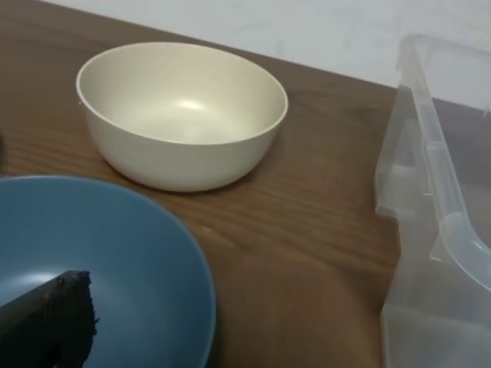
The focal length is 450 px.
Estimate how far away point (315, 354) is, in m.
0.262
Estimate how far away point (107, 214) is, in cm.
26.6
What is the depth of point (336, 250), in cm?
33.6
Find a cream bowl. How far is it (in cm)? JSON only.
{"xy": [186, 105], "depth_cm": 43.9}
